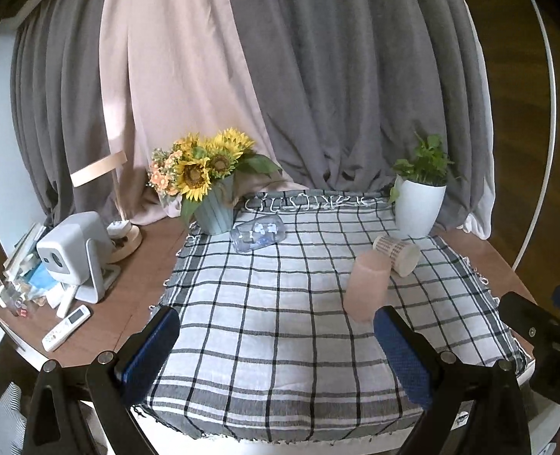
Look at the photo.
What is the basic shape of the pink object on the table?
cylindrical
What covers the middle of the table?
a black and white checked cloth
Work out how far the pink cup @ [367, 286] is from the camera's viewpoint. Report lengths in centimeters.
32.9 cm
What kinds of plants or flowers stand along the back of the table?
a bunch of sunflowers and a leafy green plant
What depth does the camera see the checked cloth @ [279, 318] at (centimeters)?
38.1 cm
Next: depth of the surface at [384, 293] minus depth of the surface at [160, 321]. Report lengths in centimeters.
25.3 cm
In this photo, does the surface at [246, 138] lie less than 100 cm from the point the shot was taken from? Return a boolean.
True
